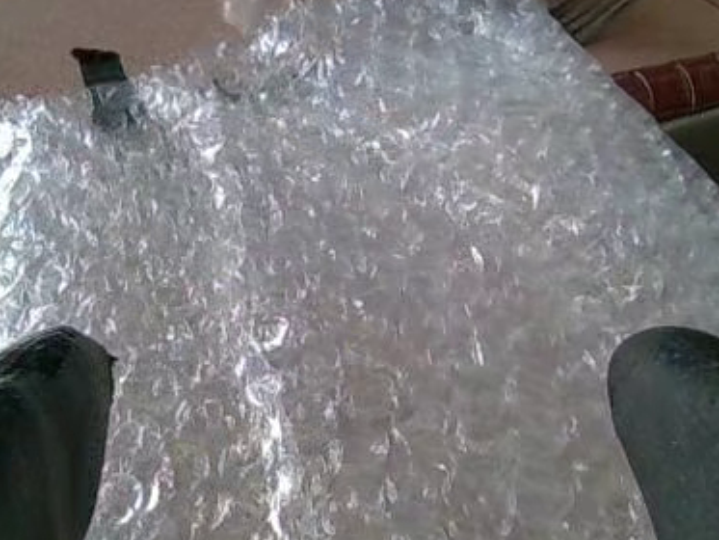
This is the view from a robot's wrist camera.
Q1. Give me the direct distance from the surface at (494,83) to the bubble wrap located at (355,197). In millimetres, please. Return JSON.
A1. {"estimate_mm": 57}

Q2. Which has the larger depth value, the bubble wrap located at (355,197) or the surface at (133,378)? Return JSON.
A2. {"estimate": "bubble wrap located at (355,197)"}

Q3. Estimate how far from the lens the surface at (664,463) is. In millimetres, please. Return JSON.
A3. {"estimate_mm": 89}

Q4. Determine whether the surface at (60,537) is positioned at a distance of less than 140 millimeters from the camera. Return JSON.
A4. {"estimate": true}

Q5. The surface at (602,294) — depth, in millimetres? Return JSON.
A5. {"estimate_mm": 164}

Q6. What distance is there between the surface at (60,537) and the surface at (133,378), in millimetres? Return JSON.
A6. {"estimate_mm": 76}

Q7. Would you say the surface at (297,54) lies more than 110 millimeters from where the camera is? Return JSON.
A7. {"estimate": true}

